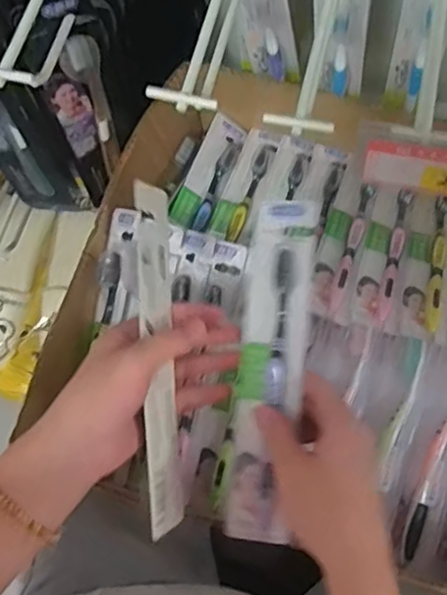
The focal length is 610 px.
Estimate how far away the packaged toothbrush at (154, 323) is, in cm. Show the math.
Opposite edges: (150, 184), (168, 531)
Physical size across the line of sight ≈ 23.4 cm
Size in the image = √((168 − 150)² + (531 − 184)²) = 347 px
Depth = focal length × physical size / size in the image = 610 × 23.4 / 347 = 41.1 cm
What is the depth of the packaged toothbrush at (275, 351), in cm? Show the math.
Opposite edges: (283, 201), (253, 541)
Physical size across the line of sight ≈ 23.1 cm
Size in the image = √((283 − 253)² + (541 − 201)²) = 341 px
Depth = focal length × physical size / size in the image = 610 × 23.1 / 341 = 41.3 cm
